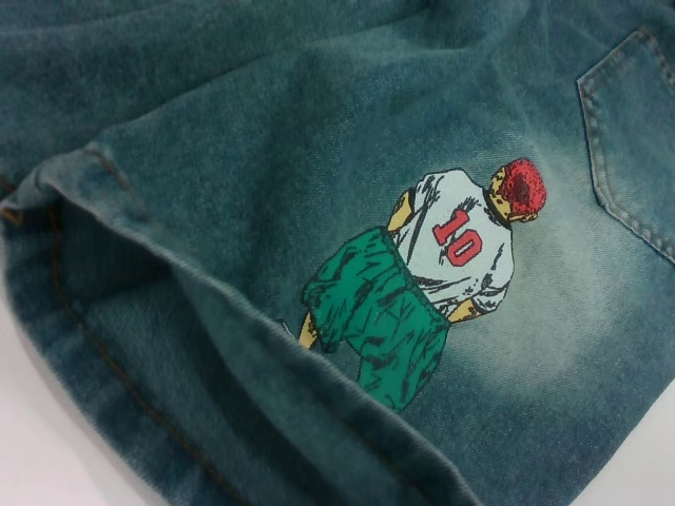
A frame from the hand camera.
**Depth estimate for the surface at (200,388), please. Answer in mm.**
about 186 millimetres

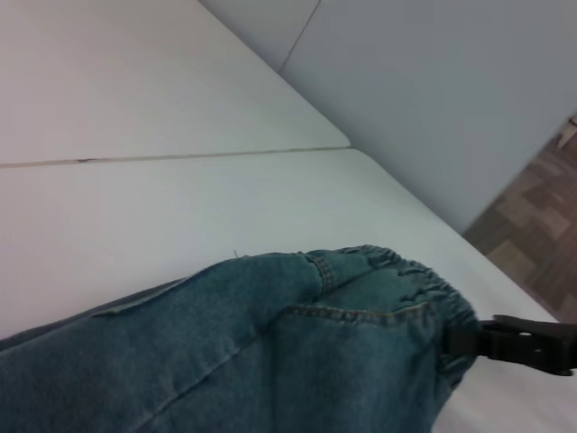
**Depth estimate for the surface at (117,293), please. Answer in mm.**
about 333 millimetres

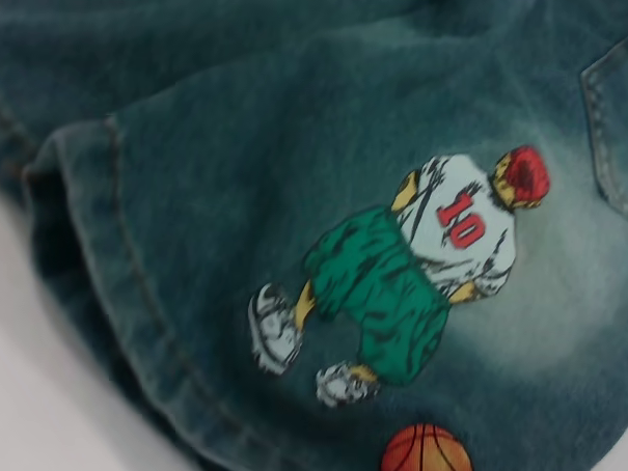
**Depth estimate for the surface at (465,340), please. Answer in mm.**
about 243 millimetres

